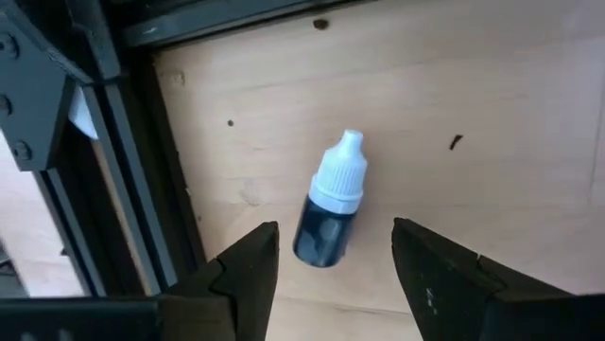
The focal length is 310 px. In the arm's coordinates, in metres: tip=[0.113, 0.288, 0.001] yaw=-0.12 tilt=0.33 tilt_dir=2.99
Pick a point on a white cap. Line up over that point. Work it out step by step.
White cap: at (337, 184)
Going straight down, the gripper lands at: (333, 227)
Error right in the image: about 0.002 m
Error up in the image: about 0.018 m
Image right, in the arm's axes = (cos(yaw), sin(yaw)) = (cos(-0.12), sin(-0.12)) = (0.993, -0.120)
Image up, in the arm's axes = (-sin(yaw), cos(yaw)) = (0.120, 0.993)
Move = error right * image right + error up * image up = 0.002 * (0.993, -0.120) + 0.018 * (0.120, 0.993) = (0.004, 0.018) m
Target = tip + move = (0.113, 0.288) + (0.004, 0.018) = (0.117, 0.306) m
Distance to move = sqrt(0.004^2 + 0.018^2) = 0.018 m
Lined up already (within 0.02 m)? 0.018 < 0.02, so yes
